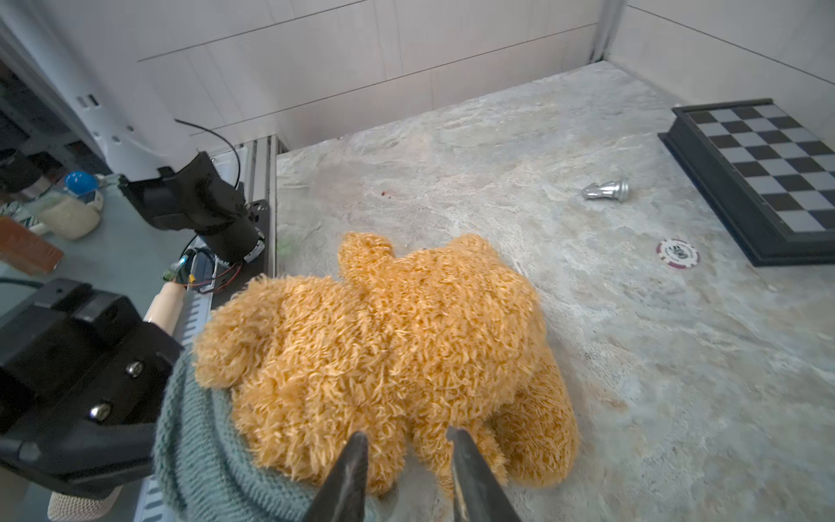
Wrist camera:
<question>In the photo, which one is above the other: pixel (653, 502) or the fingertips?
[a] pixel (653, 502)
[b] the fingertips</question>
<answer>[b]</answer>
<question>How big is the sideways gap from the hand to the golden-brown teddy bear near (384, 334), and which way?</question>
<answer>0.8 centimeters left</answer>
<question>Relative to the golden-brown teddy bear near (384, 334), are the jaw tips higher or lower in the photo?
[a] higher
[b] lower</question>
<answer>[b]</answer>
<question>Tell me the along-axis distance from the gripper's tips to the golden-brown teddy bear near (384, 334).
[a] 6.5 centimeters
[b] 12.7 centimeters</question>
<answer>[a]</answer>
